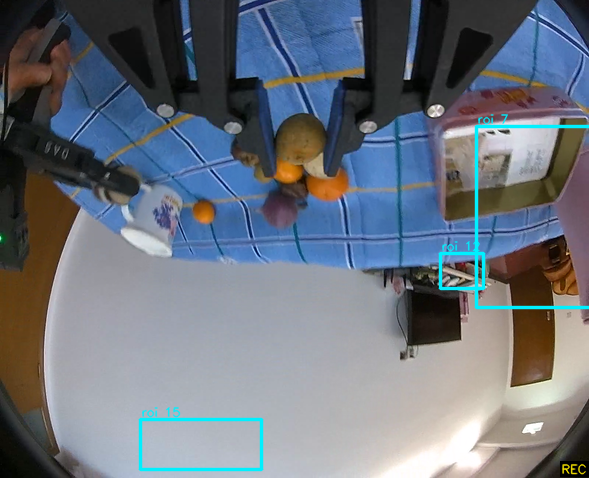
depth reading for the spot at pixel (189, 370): 92.2 centimeters
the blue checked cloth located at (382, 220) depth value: 30.7 centimeters
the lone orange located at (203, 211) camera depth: 34.9 centimeters
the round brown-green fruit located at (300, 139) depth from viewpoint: 10.0 centimeters
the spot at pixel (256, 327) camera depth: 117.6 centimeters
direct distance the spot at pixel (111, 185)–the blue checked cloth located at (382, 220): 32.8 centimeters
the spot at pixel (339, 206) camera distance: 31.9 centimeters
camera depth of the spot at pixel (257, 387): 101.7 centimeters
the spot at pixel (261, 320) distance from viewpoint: 120.2 centimeters
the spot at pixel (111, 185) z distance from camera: 14.4 centimeters
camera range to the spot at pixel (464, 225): 26.9 centimeters
